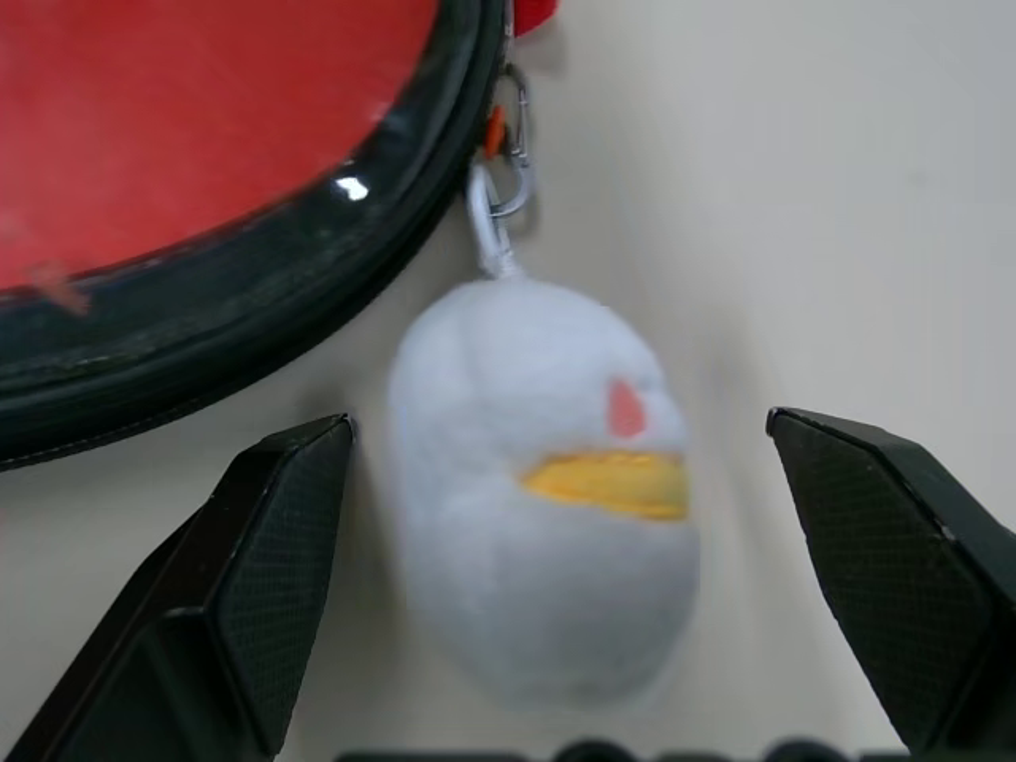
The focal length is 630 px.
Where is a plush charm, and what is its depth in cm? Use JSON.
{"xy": [540, 518], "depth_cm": 7.5}
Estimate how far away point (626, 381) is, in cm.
8.4
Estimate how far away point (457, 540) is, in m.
0.08
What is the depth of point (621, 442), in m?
0.08
